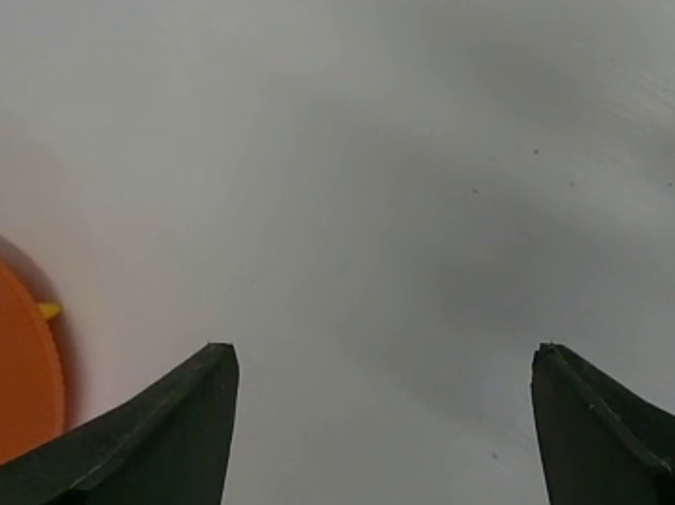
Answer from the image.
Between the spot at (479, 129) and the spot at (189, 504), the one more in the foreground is the spot at (189, 504).
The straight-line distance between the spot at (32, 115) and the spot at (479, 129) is 8.7 inches.
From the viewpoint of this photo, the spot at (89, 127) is 13.8 inches away.
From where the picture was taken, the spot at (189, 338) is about 13.4 inches away.
